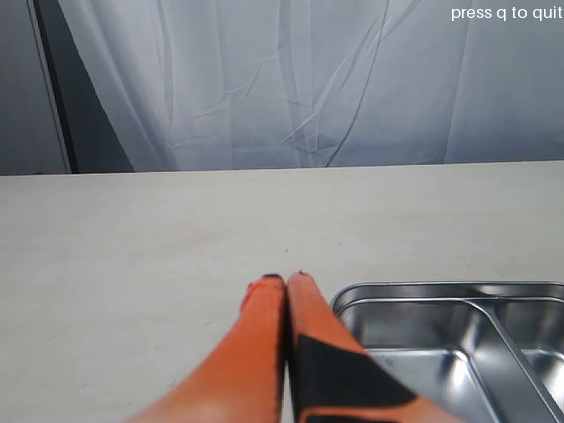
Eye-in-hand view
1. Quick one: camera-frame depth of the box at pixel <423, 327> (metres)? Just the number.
0.356
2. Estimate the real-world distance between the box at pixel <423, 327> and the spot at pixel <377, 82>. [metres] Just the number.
0.489
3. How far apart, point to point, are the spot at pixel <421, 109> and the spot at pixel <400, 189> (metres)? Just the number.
0.209
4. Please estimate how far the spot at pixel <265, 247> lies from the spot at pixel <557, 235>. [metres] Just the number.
0.355
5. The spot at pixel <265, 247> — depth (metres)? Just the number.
0.497
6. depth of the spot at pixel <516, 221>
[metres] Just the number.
0.563
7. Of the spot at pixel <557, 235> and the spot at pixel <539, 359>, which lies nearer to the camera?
spot at pixel <539, 359>
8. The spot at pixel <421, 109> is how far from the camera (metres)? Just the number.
0.769
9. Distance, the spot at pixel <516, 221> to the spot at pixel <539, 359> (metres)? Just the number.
0.243
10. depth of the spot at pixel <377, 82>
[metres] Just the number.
0.742
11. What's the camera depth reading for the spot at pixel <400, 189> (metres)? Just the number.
0.634
